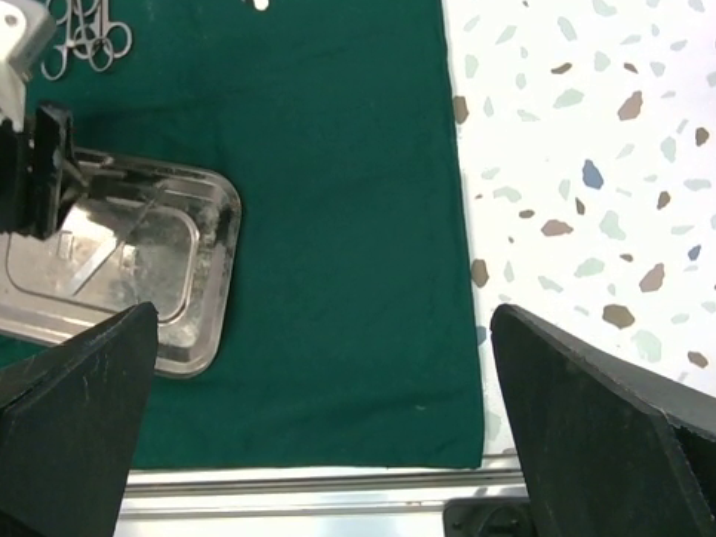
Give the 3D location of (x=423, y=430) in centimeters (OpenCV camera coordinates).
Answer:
(4.7, 11.9, 43.3)

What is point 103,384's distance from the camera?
112 millimetres

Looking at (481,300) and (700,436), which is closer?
(700,436)

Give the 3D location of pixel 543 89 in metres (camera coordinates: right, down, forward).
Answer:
(0.131, -0.126, 0.414)

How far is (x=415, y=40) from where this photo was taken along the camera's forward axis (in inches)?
16.71

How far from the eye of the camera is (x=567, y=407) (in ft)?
0.35

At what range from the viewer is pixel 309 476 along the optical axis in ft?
1.48

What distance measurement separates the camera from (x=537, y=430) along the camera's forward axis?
0.12 m

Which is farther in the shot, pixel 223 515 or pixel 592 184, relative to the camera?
pixel 223 515

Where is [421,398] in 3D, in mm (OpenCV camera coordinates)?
(46, 95, 433)

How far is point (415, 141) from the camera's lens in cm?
42.7

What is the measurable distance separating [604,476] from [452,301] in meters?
0.34

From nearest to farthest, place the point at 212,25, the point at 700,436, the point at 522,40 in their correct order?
the point at 700,436 < the point at 522,40 < the point at 212,25

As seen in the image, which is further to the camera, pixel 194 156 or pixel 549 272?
pixel 194 156

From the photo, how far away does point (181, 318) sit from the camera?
46.1 cm

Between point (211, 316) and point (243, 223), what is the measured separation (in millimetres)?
78

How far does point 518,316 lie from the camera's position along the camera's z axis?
134 mm

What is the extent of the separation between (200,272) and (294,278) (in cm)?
7.6

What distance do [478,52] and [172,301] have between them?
0.986 ft

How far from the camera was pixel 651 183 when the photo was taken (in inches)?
15.97

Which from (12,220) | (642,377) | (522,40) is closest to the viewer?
(642,377)

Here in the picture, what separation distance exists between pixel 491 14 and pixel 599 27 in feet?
0.24

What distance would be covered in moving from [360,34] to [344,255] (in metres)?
0.17
